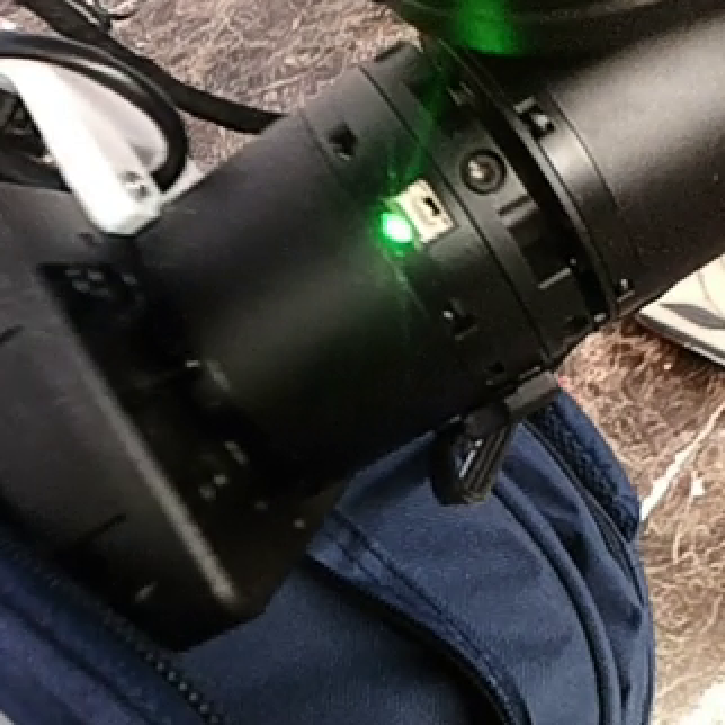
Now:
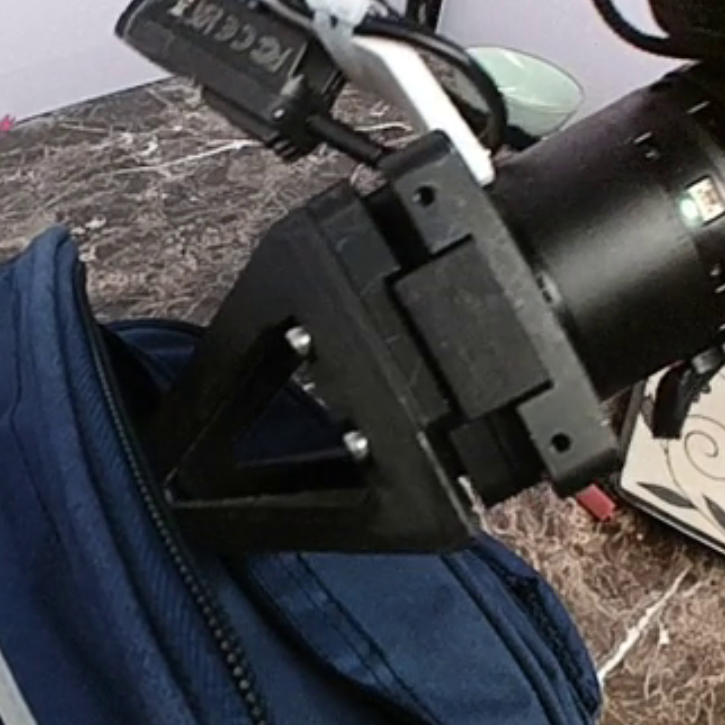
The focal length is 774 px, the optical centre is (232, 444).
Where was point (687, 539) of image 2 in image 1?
[723, 368]
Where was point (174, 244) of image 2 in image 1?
hidden
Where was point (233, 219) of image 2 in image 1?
[183, 57]
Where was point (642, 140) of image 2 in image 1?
moved
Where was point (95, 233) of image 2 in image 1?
hidden
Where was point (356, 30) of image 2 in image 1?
moved
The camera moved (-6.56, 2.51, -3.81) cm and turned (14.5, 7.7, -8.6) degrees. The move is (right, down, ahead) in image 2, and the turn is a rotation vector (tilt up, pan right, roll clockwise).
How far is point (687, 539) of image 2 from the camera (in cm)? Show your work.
In image 1: (723, 368)
Lens distortion: too large to triangulate
Depth by eye ≈ 38.1 cm
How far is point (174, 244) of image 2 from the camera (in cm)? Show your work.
In image 1: hidden, so can't triangulate
Depth by eye ≈ 50.8 cm
